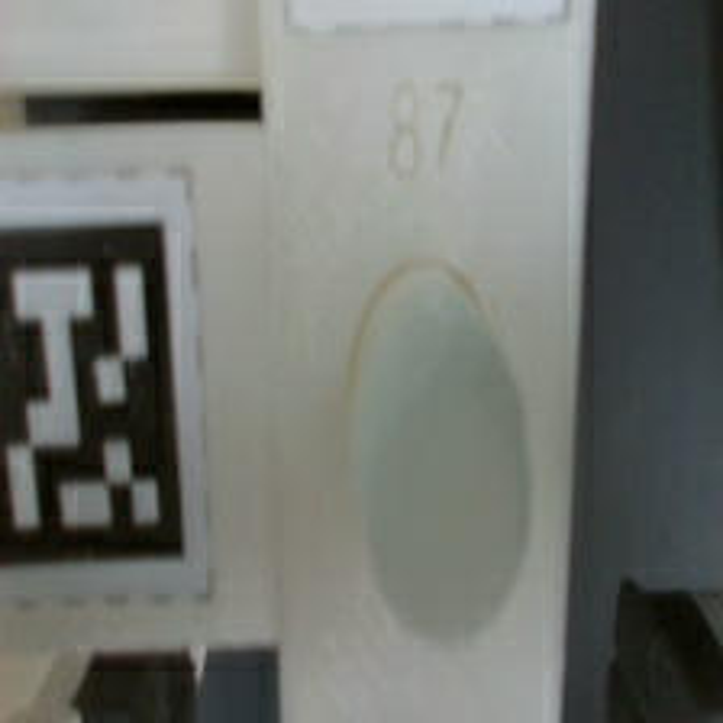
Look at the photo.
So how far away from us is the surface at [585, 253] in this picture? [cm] Roughly 14.9 centimeters from the viewpoint.
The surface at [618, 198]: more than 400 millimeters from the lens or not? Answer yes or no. no
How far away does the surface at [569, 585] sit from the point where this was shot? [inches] About 6.5 inches.
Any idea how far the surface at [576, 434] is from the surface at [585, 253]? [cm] 3.2 centimeters
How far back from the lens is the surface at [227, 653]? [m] Maybe 0.167 meters.
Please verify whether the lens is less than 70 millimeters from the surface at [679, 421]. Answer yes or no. no
